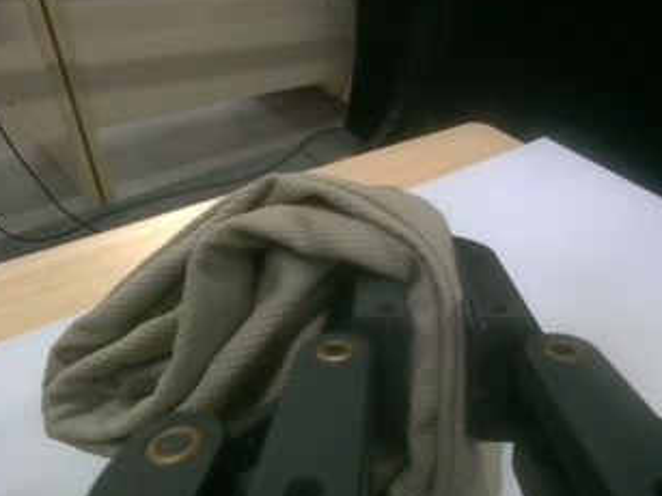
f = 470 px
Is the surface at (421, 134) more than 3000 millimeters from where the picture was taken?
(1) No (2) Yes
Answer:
(1) No
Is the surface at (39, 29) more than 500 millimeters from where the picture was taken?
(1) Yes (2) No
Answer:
(1) Yes
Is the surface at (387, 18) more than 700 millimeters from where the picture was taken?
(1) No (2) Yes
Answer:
(2) Yes
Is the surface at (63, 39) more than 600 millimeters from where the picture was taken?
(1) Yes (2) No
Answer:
(1) Yes
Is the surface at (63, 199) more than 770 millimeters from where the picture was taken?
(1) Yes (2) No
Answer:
(1) Yes
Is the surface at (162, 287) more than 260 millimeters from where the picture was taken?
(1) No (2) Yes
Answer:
(1) No
